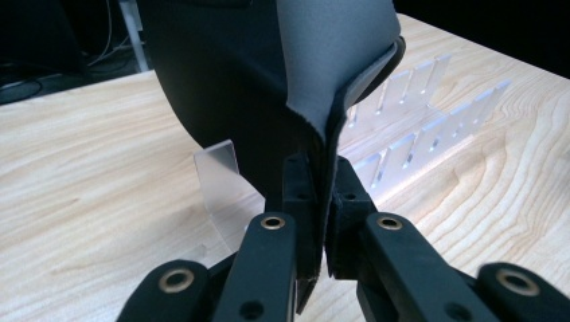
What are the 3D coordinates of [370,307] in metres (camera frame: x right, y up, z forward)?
(0.020, -0.035, 0.069)

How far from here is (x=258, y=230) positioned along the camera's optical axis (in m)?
0.069

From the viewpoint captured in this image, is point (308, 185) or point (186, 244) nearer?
point (308, 185)

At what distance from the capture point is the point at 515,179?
28.0cm

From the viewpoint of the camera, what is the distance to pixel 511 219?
24.6 centimetres

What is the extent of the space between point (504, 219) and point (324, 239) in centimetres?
24.0

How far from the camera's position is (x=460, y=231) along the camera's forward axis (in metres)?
0.235

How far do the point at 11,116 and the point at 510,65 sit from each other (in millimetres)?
668

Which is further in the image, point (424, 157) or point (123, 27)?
point (123, 27)

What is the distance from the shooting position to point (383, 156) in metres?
0.201

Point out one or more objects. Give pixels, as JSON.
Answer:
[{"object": "clear upright plate", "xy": [218, 176]}, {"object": "clear slotted rack", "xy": [418, 87]}]

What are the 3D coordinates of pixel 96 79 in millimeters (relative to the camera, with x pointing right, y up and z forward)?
(-970, 424, 1469)

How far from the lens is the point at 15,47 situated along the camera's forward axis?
1292mm

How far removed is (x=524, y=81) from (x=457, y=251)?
13.78 inches

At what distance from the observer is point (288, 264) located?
2.29 inches

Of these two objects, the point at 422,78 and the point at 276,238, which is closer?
the point at 276,238

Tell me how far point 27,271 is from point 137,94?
212 mm

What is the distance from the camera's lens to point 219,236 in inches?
8.61
